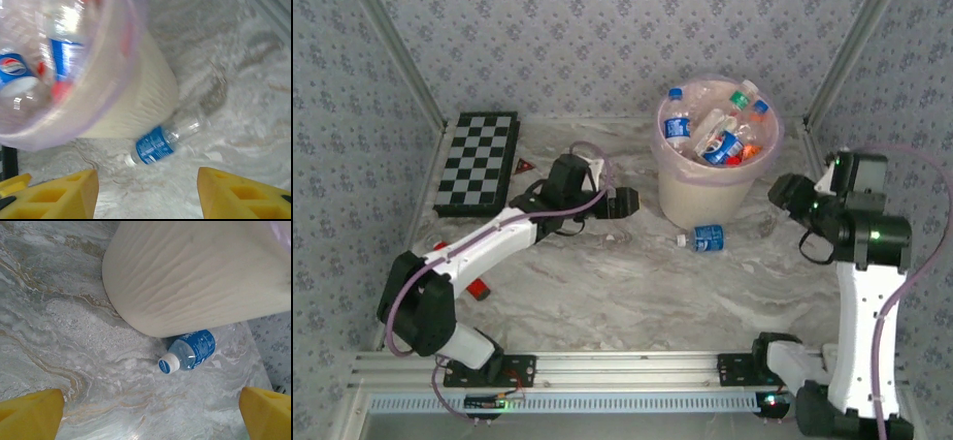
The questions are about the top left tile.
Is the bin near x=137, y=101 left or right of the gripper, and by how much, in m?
0.014 m left

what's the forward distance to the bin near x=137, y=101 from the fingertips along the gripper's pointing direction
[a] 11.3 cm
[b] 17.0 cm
b

